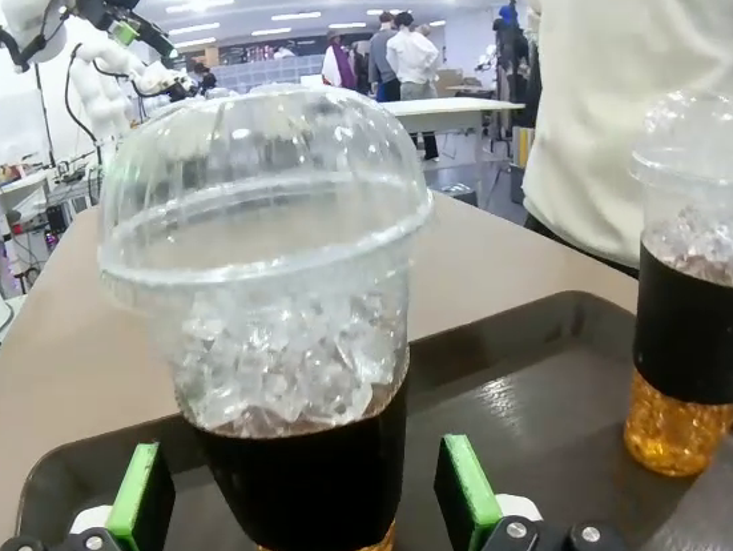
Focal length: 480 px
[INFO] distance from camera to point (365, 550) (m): 0.15
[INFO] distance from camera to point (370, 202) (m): 0.11
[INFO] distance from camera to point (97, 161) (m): 2.15
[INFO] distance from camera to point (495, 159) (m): 4.80
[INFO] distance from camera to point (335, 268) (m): 0.10
